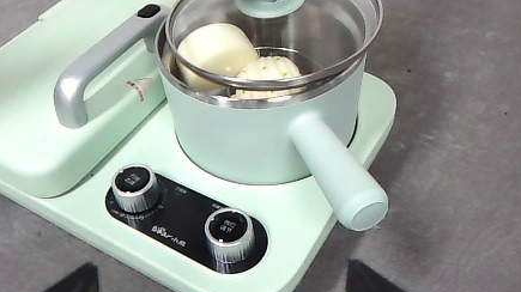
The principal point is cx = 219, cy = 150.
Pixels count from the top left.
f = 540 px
To reach the small steamer, what x, y, z offset in mm should be added to the fingertip position? Axes are the camera's: x right, y down, z forward.
[30, -40, 245]
To reach the straight handle, what x, y, z offset in mm should be added to the fingertip position? Axes are the camera's: x right, y down, z forward.
[72, -17, 202]
Could you work out the 3D offset from the gripper's fingertips to the smooth bun? Three numbers please, in mm, along the camera axes: x right, y down, z forward.
[-3, -105, 291]
